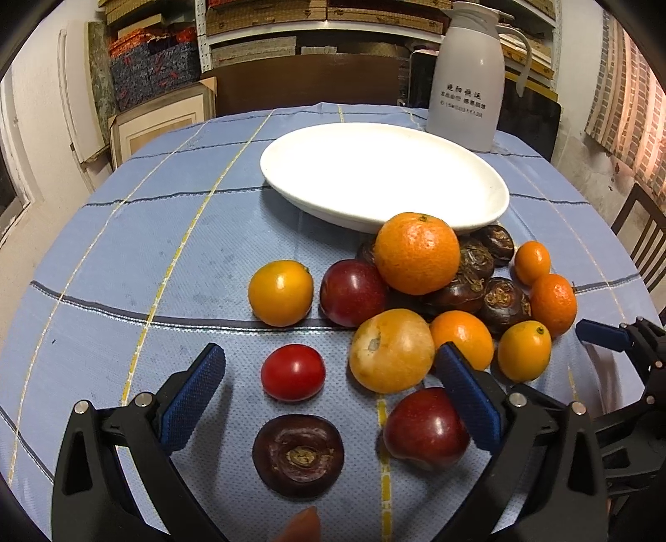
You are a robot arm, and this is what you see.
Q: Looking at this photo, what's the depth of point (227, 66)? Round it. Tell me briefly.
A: Around 79 cm.
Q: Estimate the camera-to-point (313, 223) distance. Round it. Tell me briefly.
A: Around 22 cm.
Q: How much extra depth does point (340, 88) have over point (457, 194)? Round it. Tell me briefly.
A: My estimate is 67 cm.
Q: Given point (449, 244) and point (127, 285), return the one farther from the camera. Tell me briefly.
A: That would be point (127, 285).
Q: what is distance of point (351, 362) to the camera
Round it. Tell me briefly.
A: It's 12 cm away.
